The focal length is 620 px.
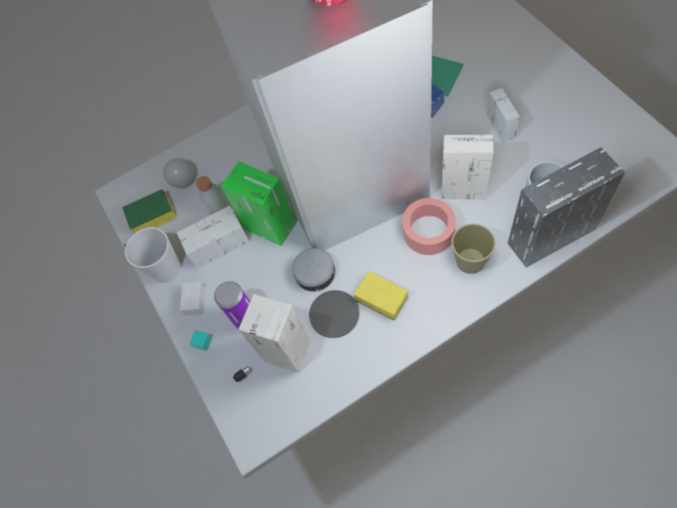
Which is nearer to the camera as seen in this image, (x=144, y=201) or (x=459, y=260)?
(x=459, y=260)

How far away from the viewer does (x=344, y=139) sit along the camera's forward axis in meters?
1.006

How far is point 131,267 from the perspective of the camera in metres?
2.095

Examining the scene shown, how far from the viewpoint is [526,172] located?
1.310 m

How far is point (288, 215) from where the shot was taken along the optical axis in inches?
50.21

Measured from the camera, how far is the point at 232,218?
1.269 m

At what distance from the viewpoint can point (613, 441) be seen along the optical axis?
1.667 m

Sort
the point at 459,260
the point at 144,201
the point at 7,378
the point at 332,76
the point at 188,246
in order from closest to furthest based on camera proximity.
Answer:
the point at 332,76, the point at 459,260, the point at 188,246, the point at 144,201, the point at 7,378

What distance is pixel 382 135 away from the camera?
104.4 cm

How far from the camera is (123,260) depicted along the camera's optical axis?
2.112m

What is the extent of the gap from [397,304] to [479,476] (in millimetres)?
752

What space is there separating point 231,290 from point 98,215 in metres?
1.285

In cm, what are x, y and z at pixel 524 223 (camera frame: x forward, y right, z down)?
(111.8, 33.5, -5.6)

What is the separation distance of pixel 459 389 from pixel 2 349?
1.464 metres

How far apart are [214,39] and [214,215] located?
58.90 inches

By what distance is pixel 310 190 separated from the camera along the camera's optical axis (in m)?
1.086

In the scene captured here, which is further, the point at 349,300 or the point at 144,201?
the point at 144,201

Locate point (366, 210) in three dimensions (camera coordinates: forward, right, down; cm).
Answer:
(122.7, 5.6, -8.6)

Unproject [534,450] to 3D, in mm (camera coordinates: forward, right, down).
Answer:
(1681, 532, 534)

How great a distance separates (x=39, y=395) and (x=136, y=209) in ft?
3.075

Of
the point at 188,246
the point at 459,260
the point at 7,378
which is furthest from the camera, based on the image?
the point at 7,378

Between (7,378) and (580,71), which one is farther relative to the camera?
(7,378)

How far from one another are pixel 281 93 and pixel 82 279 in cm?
150.0
